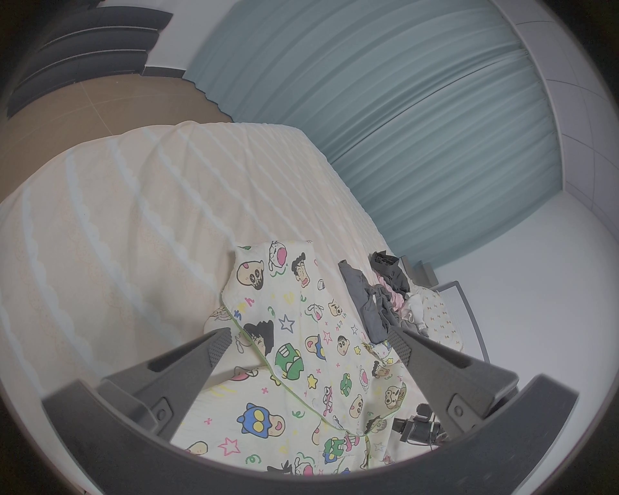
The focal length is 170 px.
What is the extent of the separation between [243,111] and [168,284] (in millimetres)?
1590

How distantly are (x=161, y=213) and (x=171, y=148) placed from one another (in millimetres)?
145

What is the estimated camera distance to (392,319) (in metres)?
0.466

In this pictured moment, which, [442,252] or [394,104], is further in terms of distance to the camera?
[442,252]

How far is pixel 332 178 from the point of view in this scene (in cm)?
91.7

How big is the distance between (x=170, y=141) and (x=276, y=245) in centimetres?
27.7

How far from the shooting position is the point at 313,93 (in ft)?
3.204

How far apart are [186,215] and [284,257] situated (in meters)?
0.163

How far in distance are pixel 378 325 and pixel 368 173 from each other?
122.7 centimetres

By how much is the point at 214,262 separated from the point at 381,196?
58.14 inches

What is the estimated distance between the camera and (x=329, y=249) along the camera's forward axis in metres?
0.467

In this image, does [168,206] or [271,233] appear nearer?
[168,206]

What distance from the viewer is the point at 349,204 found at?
911 mm

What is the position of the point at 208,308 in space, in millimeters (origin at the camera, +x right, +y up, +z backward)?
(-117, -73, -171)

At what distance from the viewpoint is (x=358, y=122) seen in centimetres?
104.9

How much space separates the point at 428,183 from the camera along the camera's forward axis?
1.197 m

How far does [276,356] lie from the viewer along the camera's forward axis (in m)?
0.194

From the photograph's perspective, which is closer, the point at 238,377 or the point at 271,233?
the point at 238,377

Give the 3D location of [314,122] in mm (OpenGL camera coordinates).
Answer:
(50, 959, -1113)

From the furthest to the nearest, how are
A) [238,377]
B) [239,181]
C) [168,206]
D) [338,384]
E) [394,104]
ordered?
[394,104] > [239,181] > [338,384] > [168,206] > [238,377]

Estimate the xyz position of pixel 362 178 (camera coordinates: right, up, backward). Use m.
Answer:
(0.456, 0.577, -1.312)

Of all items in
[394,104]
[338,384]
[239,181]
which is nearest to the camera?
[338,384]

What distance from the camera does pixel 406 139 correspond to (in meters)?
1.036
